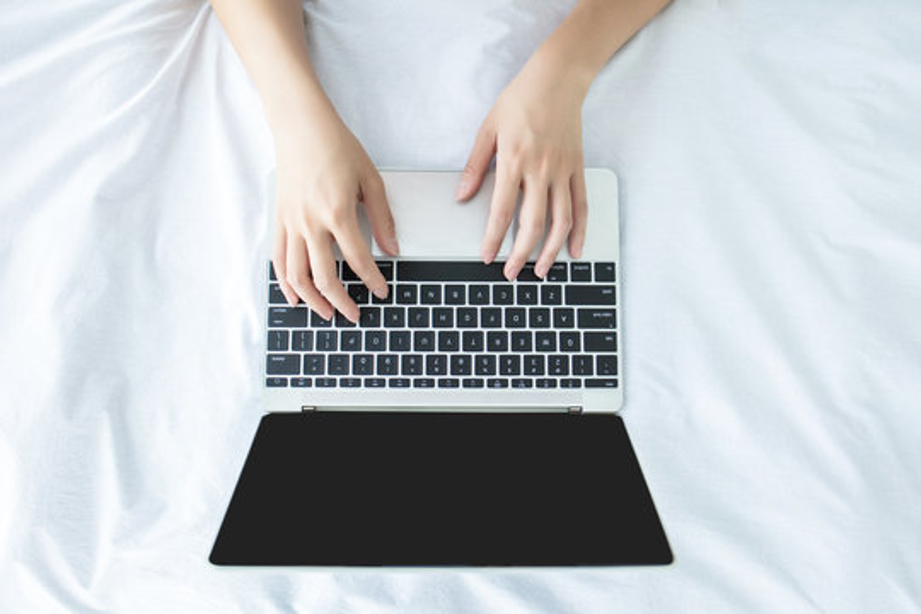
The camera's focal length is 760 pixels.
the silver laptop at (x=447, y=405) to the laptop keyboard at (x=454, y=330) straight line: 0.061 metres.
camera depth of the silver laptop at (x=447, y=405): 0.605 metres.
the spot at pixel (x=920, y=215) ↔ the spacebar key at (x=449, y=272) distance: 0.403 metres.
